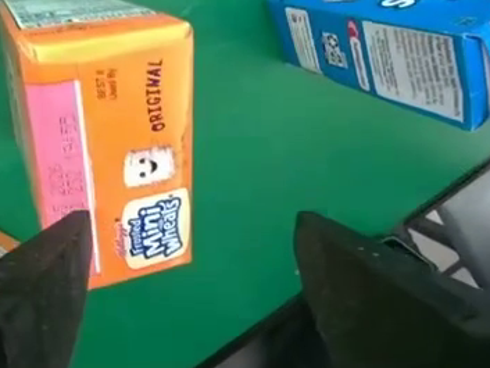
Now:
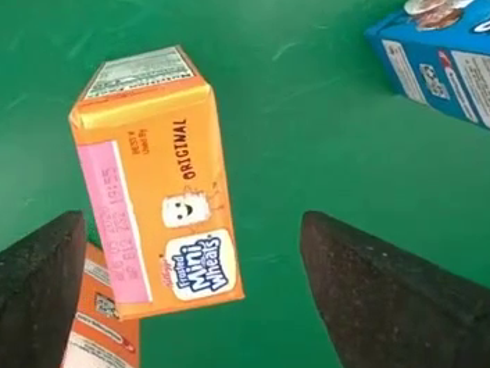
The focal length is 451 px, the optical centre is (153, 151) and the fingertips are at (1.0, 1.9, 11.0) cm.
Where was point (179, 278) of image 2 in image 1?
[134, 244]
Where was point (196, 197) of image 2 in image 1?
[162, 153]
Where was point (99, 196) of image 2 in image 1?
[50, 150]
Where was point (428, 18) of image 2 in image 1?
out of view
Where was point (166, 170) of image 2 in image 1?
[134, 120]
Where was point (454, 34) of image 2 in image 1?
[363, 6]
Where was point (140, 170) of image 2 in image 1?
[105, 118]
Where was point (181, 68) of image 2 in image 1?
[127, 6]
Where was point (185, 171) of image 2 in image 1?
[154, 122]
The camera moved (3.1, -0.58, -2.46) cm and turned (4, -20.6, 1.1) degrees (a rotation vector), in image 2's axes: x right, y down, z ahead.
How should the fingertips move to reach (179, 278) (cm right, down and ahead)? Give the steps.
Match in image 1: (134, 244)
Lens distortion: small
With the camera's turn undone = (134, 244) rotated by (-4, 20.6, -1.1) degrees = (305, 282)
Parallax in x = 305 - 179 = 126 px
Pixels from centre = 305 - 153 = 152 px
Depth = (focal length * move right - pixels from centre * move ahead) / parallax = (451 * 3.1 - 152 * (-2.46)) / 126 = (1398.1 - (-373.92)) / 126 = 1772.02 / 126 = 14.1 cm
Right of the camera = (x - centre x) * depth / focal length = (179 - 153) * 14.1 / 451 = 0.8 cm
Down from the camera = (y - centre y) * depth / focal length = (278 - 151) * 14.1 / 451 = 4.0 cm
Offset = (right, down, depth) - fingertips = (0.8, 4.0, 14.1) - (1.0, 1.9, 11.0) = (-0.2, 2.1, 3.1) cm
Is that point where the fingertips would close? no
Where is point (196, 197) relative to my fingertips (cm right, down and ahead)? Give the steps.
Match in image 1: (162, 153)
Lens distortion: small
With the camera's turn undone = (162, 153) rotated by (-4, 20.6, -1.1) degrees = (334, 184)
Parallax in x = 334 - 196 = 138 px
Pixels from centre = 334 - 153 = 181 px
Depth = (focal length * move right - pixels from centre * move ahead) / parallax = (451 * 3.1 - 181 * (-2.46)) / 138 = (1398.1 - (-445.26)) / 138 = 1843.36 / 138 = 13.4 cm
Right of the camera = (x - centre x) * depth / focal length = (196 - 153) * 13.4 / 451 = 1.3 cm
Down from the camera = (y - centre y) * depth / focal length = (197 - 151) * 13.4 / 451 = 1.4 cm
Offset = (right, down, depth) - fingertips = (1.3, 1.4, 13.4) - (1.0, 1.9, 11.0) = (0.3, -0.5, 2.4) cm
Is that point where the fingertips would close? no
